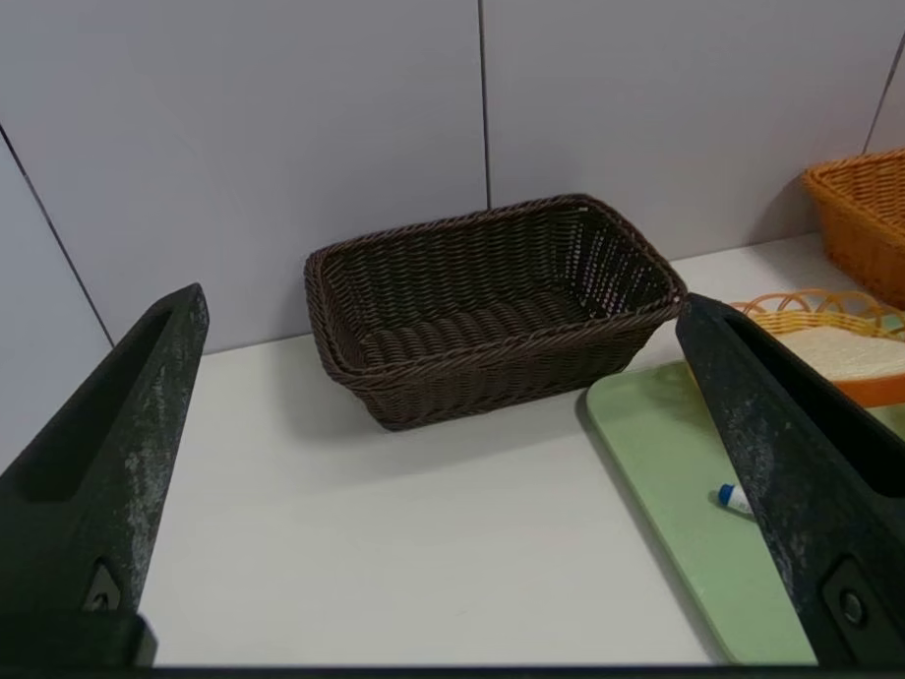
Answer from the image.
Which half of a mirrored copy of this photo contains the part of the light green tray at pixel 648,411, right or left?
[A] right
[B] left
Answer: B
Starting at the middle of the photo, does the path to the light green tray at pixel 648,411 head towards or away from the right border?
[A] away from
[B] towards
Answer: B
